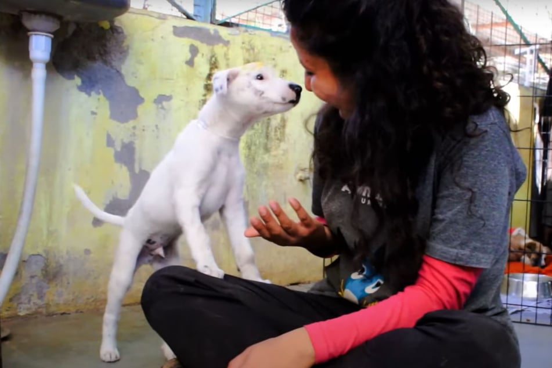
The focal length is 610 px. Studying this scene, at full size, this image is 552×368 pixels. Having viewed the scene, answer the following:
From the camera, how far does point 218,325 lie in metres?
0.89

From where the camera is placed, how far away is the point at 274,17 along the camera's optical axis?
1.85m

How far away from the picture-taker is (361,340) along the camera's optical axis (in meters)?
0.77

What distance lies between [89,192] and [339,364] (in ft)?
3.63

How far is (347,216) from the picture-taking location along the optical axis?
0.96 m

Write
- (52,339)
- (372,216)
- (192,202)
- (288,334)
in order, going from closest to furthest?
1. (288,334)
2. (372,216)
3. (192,202)
4. (52,339)

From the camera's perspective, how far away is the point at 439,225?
796 mm

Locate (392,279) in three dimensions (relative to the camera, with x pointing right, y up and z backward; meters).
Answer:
(0.17, -0.14, -0.88)

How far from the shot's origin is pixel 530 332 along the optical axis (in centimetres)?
187

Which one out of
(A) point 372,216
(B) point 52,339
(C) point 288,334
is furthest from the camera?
(B) point 52,339

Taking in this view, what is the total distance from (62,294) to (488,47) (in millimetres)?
1261

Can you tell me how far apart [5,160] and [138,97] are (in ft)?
1.27

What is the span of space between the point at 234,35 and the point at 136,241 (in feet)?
2.36

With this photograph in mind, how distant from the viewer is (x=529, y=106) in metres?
3.17

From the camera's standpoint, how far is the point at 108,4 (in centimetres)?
144

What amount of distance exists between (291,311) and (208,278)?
5.7 inches

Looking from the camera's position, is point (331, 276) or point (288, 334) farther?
point (331, 276)

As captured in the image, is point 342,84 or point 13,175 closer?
point 342,84

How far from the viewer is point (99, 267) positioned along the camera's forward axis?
1.70m

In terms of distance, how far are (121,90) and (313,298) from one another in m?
0.94

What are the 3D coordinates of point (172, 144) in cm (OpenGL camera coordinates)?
(-30, 11, -173)

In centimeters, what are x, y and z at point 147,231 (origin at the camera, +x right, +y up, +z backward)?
(-30, -11, -140)

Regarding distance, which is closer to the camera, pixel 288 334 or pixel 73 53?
pixel 288 334
